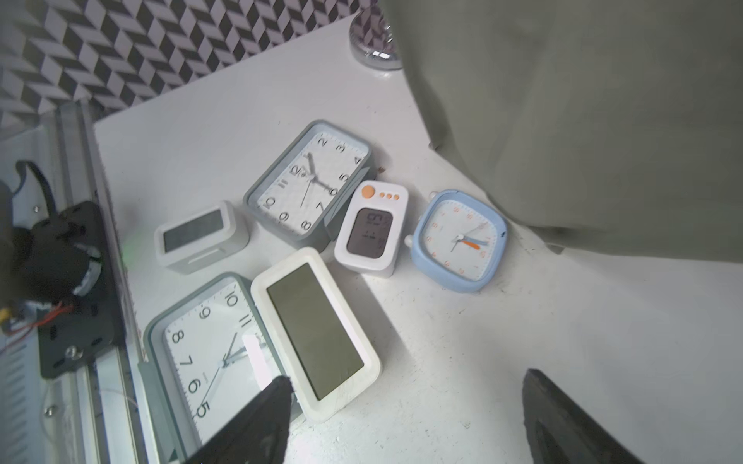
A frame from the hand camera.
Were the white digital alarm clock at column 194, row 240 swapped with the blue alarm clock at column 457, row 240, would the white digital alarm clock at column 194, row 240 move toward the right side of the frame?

yes

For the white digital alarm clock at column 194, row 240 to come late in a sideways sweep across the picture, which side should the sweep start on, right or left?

right

